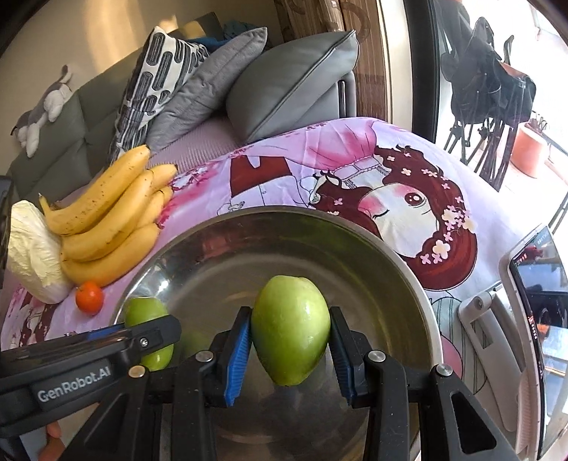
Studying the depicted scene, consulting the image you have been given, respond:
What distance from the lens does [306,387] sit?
119 mm

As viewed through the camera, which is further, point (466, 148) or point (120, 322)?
point (466, 148)

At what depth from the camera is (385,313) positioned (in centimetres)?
13.1

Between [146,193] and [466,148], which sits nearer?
[146,193]

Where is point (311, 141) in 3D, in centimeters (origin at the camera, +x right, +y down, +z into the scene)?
(4.2, -13.9, 33.7)

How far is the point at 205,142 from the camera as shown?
458mm

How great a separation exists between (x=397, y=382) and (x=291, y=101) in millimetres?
431

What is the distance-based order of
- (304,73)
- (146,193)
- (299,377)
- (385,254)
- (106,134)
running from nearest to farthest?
(299,377), (385,254), (146,193), (304,73), (106,134)

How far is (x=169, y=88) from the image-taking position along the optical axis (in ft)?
1.36

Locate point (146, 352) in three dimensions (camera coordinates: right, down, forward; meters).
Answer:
(-0.078, 0.066, 0.099)

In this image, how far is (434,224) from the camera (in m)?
0.17

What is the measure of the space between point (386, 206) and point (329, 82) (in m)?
0.32

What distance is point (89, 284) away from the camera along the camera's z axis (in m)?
0.20

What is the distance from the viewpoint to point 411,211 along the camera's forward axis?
19.0 centimetres

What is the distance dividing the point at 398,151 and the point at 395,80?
1.602 ft

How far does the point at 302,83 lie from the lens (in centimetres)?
35.7

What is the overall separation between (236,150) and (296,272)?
0.29 metres

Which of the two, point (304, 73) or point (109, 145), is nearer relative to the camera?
point (304, 73)

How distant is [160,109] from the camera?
1.468 feet

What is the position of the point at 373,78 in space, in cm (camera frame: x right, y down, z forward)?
(22.3, -39.5, 46.7)

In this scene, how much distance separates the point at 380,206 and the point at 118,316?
9.95 inches

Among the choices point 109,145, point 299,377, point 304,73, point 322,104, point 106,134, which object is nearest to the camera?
point 299,377

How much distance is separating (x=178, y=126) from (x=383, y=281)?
21.15 inches
